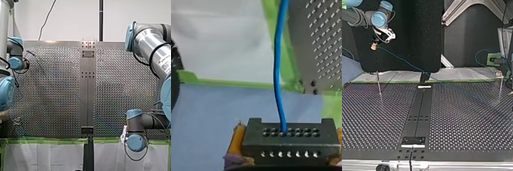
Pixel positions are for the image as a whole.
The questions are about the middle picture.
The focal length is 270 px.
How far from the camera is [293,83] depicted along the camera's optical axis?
62.3 cm

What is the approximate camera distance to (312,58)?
539 mm

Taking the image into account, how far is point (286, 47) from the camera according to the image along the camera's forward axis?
21.15 inches

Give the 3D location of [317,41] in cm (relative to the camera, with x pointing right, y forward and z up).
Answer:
(11.2, 49.9, 8.2)

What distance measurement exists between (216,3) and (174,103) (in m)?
0.353

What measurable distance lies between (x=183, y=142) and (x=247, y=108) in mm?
264

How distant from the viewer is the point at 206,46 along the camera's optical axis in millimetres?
626

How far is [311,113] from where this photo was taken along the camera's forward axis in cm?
79.5

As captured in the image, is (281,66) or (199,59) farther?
(199,59)

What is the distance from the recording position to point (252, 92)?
31.50 inches

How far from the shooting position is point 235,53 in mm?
608

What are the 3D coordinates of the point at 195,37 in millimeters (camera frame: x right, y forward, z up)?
(-134, 625, 105)

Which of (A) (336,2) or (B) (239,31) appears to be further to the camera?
(B) (239,31)

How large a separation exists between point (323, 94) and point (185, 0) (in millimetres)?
349

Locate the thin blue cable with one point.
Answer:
(276, 70)

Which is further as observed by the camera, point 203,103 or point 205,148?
point 205,148

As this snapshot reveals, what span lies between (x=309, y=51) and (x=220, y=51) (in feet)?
0.678

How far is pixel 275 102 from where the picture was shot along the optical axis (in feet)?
2.628

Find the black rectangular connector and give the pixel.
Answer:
(283, 140)
